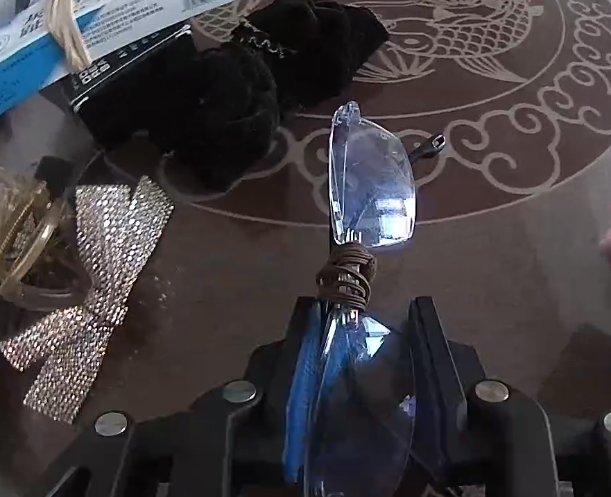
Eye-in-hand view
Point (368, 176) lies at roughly 12.7 centimetres from the camera.
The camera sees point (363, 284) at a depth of 11.3 centimetres.
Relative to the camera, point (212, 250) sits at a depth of 15.0 centimetres.
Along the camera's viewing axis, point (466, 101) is 17.2 centimetres out.
